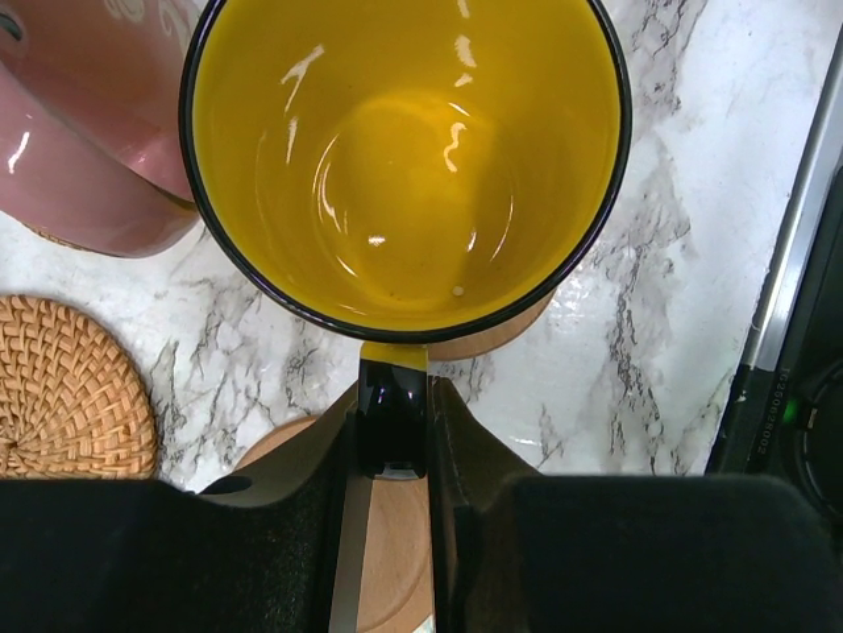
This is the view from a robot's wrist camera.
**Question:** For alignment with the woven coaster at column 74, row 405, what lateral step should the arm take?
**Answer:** 4.8 in left

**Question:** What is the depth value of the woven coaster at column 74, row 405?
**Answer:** 7.4 in

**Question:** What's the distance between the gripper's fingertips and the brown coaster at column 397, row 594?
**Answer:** 3.6 in

